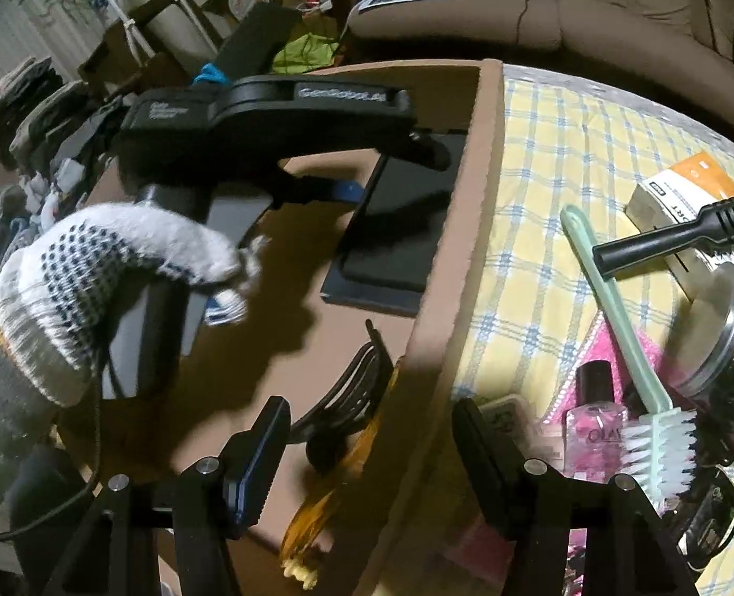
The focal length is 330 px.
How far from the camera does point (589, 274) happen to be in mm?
177

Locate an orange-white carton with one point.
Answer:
(690, 188)

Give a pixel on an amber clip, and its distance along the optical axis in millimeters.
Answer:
[320,505], 133 millimeters

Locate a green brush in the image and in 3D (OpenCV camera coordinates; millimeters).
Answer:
(616, 325), at (148, 14, 150)

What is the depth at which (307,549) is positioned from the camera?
138 millimetres

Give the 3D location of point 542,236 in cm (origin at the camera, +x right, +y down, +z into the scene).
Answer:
(12.3, -4.4, 20.1)

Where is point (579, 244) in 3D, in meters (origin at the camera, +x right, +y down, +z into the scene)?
(0.145, -0.039, 0.187)

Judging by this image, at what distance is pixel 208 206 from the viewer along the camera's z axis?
0.129 metres

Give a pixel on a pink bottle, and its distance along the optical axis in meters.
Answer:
(592, 431), 0.125 meters

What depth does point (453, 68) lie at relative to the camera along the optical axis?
19.2 centimetres

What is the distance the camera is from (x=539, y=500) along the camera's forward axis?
5.4cm

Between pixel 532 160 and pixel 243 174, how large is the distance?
0.230m

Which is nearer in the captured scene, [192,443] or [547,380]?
[547,380]

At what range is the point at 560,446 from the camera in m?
0.135

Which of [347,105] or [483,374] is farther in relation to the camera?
[483,374]

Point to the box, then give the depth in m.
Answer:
(463, 230), 0.117 m

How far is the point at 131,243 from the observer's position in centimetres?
9.7

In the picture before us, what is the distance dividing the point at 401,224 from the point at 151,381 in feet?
0.588

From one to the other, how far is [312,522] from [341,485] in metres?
0.025

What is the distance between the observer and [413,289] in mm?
198

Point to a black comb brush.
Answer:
[695,230]

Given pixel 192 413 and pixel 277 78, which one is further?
pixel 192 413

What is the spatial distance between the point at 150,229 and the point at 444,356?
0.116 metres
